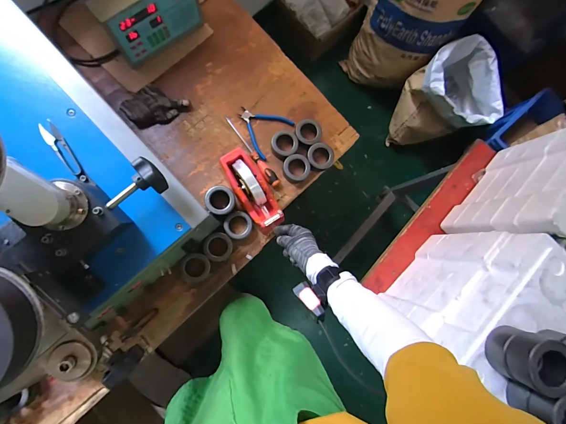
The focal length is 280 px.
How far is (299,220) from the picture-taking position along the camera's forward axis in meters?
1.368

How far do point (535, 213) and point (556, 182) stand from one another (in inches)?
4.17

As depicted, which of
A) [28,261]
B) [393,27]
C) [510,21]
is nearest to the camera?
[28,261]

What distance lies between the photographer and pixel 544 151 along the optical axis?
58.6 centimetres

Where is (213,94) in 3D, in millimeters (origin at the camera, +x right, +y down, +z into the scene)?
(-183, -311, 736)

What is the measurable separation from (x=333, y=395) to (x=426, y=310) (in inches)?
8.86

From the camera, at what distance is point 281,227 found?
610 millimetres

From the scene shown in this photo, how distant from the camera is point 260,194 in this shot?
0.615 m

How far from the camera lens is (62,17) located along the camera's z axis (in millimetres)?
695

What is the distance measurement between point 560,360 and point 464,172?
0.505m

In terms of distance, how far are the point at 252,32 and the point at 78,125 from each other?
0.514 metres

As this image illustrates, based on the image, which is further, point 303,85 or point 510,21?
point 510,21

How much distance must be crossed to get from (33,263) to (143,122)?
0.422 m

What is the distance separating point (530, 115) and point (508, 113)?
0.320ft

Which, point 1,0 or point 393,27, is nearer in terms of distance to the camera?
point 1,0

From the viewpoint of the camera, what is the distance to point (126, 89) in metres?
0.723

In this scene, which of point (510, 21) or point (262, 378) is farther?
point (510, 21)

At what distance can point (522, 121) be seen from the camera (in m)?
1.124

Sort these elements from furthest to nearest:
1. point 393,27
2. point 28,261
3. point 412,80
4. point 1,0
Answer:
point 412,80 > point 393,27 > point 1,0 > point 28,261

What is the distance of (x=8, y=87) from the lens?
46.6 cm

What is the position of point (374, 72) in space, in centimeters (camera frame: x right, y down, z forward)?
(43.7, -66.7, 133.7)

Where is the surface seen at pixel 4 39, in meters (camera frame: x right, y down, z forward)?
(-0.459, -0.285, 0.460)

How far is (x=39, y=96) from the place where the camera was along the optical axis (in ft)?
1.529
